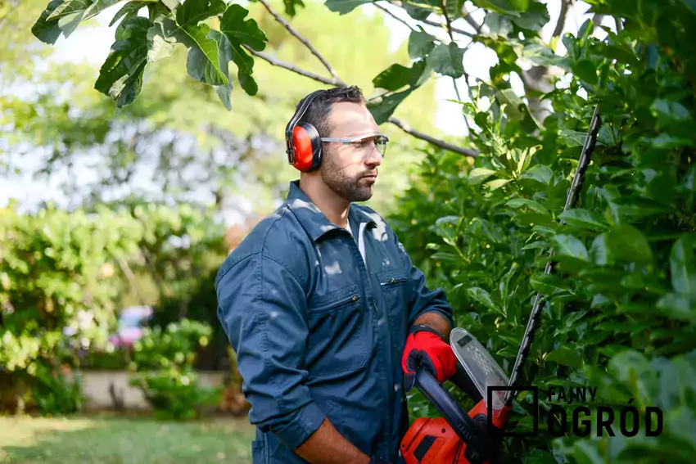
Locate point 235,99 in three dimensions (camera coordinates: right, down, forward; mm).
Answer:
(-3357, -3955, 21250)

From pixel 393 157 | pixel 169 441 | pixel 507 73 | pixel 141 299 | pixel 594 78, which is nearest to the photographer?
pixel 594 78

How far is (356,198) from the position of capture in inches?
96.0

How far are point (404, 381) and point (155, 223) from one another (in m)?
8.16

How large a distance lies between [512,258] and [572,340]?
0.51 meters

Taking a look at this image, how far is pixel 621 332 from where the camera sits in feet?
5.16

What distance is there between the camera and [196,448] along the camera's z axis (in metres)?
7.55

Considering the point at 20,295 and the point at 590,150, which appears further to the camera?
the point at 20,295

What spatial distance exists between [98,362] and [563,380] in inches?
459

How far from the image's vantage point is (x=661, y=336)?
1188 mm

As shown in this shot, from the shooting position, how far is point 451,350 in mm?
2262

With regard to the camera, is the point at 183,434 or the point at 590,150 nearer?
the point at 590,150

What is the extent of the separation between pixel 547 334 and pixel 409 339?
0.51 meters

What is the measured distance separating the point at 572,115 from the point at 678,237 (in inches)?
43.2

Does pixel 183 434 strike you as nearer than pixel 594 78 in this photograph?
No

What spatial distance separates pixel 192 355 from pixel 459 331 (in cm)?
775

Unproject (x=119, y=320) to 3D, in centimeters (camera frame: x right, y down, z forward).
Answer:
(-312, 121, 974)

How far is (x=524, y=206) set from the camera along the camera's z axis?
2.19 metres

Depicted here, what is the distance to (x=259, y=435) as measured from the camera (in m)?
2.38

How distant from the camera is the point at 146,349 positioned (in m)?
9.29

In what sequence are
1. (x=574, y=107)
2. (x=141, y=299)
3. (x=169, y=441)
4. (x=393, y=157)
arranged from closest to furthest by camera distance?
(x=574, y=107), (x=169, y=441), (x=141, y=299), (x=393, y=157)

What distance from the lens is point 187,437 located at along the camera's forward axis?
813cm

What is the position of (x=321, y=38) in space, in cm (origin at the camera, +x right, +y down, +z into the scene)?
(-95, -689, 2531)
